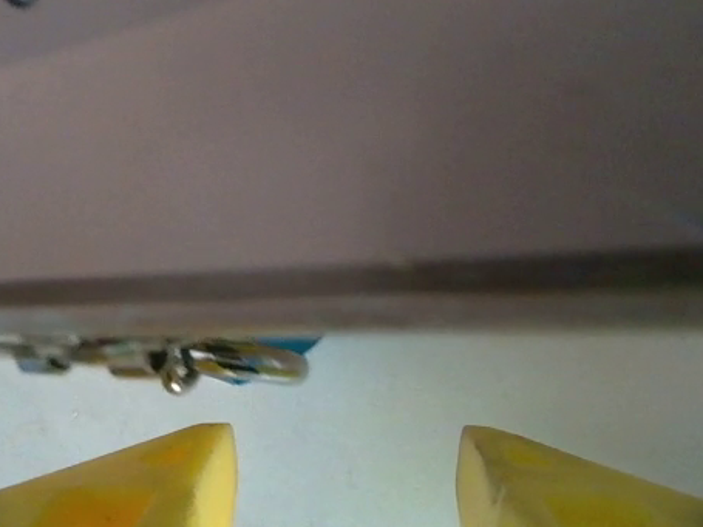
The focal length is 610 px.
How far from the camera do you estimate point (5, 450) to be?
0.151 m

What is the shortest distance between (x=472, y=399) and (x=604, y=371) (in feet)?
0.076

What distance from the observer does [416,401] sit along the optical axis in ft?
0.375

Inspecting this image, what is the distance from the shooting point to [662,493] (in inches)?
2.81

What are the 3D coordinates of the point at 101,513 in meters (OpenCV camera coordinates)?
(-0.029, 0.029, 0.071)

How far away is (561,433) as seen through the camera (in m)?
0.105

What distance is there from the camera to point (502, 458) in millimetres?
80

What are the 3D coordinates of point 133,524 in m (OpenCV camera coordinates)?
(-0.025, 0.030, 0.070)

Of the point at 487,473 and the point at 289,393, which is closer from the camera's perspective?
the point at 487,473

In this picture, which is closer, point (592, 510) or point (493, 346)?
point (592, 510)

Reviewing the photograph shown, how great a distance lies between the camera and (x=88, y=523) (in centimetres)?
7.1

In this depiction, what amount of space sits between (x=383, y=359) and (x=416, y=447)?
1.7 centimetres

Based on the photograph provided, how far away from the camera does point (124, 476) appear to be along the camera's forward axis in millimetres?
74

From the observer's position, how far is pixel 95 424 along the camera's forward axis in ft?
0.461

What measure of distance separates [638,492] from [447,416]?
0.143 ft

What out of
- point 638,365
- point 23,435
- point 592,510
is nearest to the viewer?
point 592,510

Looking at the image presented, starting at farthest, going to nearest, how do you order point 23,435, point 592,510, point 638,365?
point 23,435, point 638,365, point 592,510

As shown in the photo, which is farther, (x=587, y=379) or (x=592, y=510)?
(x=587, y=379)

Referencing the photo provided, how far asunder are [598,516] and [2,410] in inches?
5.55

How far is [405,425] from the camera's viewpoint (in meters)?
0.115

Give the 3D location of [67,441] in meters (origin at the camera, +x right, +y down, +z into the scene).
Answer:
(-0.068, 0.042, 0.144)

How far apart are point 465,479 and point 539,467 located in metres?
0.014
